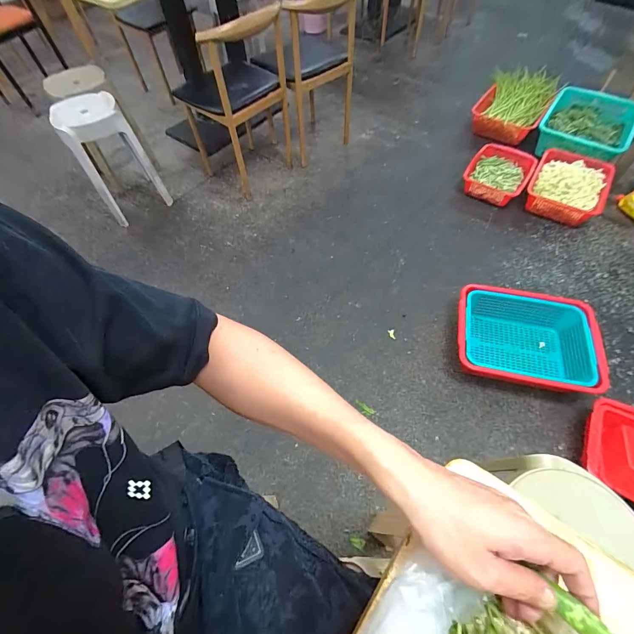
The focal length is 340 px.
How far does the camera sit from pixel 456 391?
114.0 centimetres

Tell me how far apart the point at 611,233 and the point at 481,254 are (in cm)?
57.9

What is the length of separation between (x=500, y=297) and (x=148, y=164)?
5.243ft

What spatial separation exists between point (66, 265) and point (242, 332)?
14.6 cm

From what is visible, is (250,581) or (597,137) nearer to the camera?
(250,581)

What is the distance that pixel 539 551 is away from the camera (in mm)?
232

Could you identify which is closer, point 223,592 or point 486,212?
point 223,592

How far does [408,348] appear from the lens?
1.221 m

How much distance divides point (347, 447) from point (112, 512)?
223 millimetres

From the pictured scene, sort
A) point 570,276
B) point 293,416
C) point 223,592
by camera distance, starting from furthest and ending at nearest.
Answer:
point 570,276, point 223,592, point 293,416

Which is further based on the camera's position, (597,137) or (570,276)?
(597,137)

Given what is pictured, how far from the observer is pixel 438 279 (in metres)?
1.405

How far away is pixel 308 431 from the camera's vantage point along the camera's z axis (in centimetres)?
29.7

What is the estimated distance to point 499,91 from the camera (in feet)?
6.227

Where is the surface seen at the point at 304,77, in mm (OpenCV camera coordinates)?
(-55, -1054, 1472)

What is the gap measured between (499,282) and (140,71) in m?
2.536

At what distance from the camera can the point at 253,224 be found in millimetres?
1625

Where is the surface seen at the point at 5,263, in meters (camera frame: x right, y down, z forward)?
(-0.175, -0.030, 0.188)

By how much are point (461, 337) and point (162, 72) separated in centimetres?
229.4

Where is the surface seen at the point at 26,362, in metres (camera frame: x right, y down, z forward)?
(-0.170, 0.027, 0.197)

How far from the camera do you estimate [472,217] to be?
1.543 metres

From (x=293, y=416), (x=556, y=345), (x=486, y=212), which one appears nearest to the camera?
(x=293, y=416)

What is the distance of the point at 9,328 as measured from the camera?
0.615 ft
